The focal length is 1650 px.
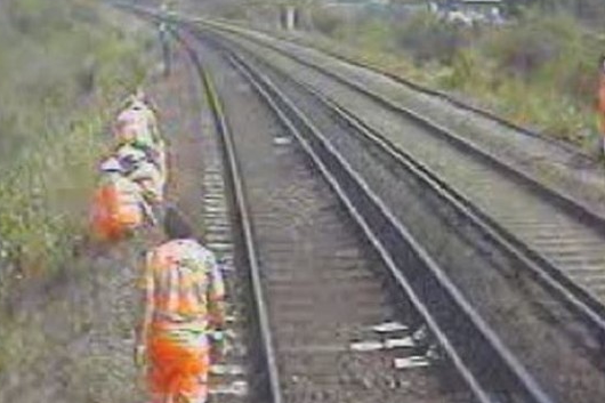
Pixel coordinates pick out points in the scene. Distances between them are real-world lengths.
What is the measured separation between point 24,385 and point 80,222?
6.31 meters

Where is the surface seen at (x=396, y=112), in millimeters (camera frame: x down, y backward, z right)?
(-1764, -32655, 1866)

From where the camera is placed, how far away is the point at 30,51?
2573 inches

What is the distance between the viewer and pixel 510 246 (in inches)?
654

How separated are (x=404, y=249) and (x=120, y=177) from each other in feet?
9.61

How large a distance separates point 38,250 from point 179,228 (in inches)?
296

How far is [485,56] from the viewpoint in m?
56.1

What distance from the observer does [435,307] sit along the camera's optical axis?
13799mm

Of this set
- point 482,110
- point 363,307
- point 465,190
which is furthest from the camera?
point 482,110

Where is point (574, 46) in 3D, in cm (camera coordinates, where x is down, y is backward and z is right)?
(-508, -5406, 892)

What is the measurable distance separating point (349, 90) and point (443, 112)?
5.48 m

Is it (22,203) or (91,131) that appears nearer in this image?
(22,203)

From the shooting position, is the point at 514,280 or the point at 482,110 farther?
the point at 482,110

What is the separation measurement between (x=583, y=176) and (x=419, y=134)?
248 inches

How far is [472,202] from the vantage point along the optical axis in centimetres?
1973

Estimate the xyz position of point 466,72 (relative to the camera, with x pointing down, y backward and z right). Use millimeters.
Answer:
(-3405, -43533, 4323)

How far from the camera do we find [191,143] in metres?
27.4

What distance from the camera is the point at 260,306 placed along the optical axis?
13.7m

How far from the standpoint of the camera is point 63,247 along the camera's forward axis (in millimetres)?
16972

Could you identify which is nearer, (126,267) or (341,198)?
(126,267)

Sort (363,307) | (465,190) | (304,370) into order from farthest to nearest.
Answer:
(465,190)
(363,307)
(304,370)

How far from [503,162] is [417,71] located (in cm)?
2591

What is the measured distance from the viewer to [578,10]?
74802 millimetres
